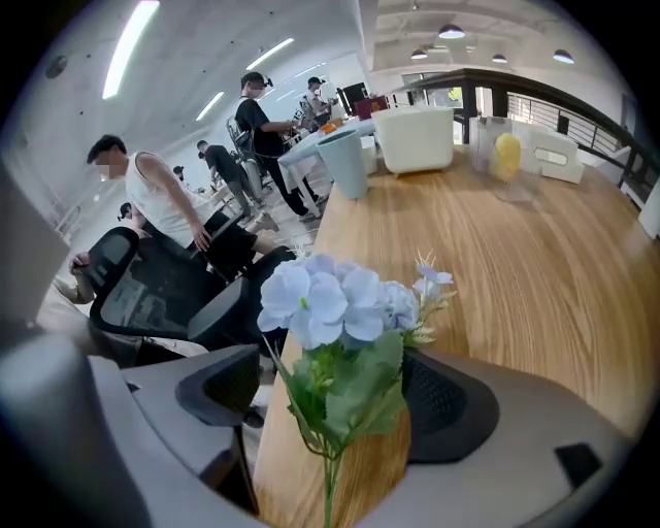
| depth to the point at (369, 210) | 27 centimetres |
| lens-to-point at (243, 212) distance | 72 centimetres |
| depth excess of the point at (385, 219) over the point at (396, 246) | 4 centimetres |
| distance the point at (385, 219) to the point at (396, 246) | 6 centimetres |
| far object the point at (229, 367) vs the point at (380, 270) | the point at (380, 270) |
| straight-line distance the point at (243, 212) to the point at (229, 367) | 83 centimetres |
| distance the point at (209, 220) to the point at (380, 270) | 110 centimetres |
